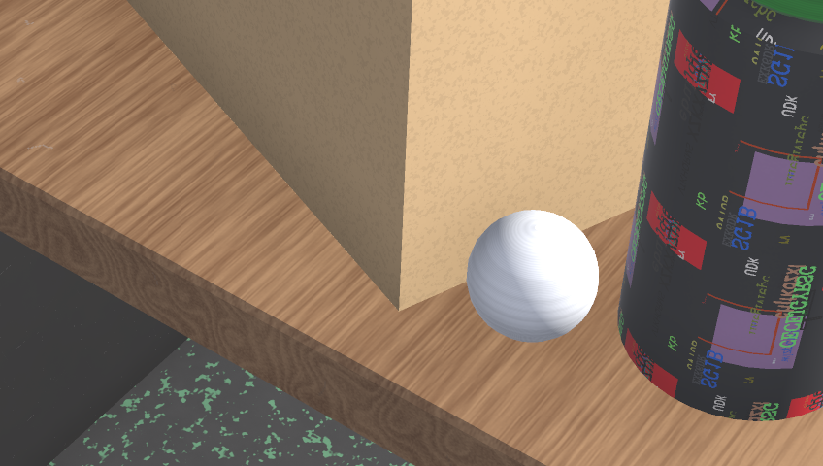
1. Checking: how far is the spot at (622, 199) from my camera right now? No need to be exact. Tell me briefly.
I'd say 541 mm.
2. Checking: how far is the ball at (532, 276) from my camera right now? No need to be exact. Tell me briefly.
I'd say 478 mm.
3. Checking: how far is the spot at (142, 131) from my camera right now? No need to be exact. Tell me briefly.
I'd say 566 mm.
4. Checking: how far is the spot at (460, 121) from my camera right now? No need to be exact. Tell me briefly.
I'd say 474 mm.
